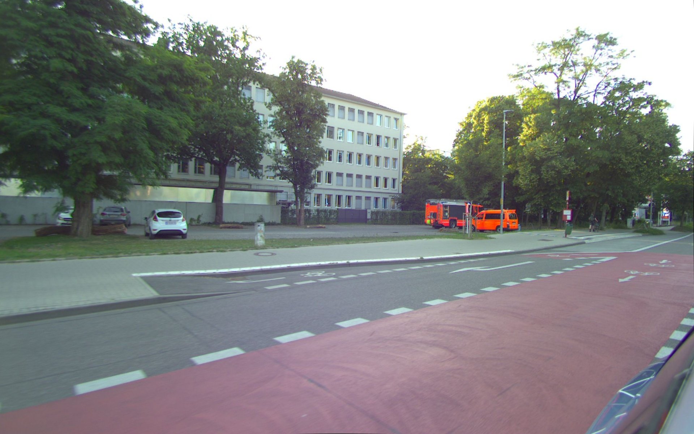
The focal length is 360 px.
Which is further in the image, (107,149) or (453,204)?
(453,204)

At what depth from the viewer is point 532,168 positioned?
37978 mm

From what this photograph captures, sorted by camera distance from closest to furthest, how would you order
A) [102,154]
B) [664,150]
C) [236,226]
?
[102,154] → [236,226] → [664,150]

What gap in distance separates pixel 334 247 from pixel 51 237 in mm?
13585

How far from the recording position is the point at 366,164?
55977 millimetres

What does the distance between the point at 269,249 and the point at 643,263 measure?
12.8m

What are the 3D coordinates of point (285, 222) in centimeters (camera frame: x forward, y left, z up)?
(3847, 615, -105)

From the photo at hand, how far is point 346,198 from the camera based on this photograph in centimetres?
5413

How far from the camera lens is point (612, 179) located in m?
38.3

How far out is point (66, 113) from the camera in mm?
15330

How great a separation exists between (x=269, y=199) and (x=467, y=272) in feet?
98.9

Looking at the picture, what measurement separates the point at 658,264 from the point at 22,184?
23020 mm

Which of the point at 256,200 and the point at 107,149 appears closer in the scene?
the point at 107,149

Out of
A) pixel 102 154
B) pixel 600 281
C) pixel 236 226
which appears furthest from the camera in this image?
pixel 236 226

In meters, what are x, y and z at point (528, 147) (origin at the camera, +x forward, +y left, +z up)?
(37.33, -19.40, 6.54)

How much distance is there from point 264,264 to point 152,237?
9.80m

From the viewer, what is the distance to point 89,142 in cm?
1487

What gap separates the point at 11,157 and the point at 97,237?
15.0ft

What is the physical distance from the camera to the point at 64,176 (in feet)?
53.3

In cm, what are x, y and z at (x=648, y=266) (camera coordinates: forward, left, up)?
(1130, -965, -162)

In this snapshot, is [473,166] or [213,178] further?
[213,178]

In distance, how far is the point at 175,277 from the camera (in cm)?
805

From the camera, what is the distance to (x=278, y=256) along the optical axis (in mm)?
11649
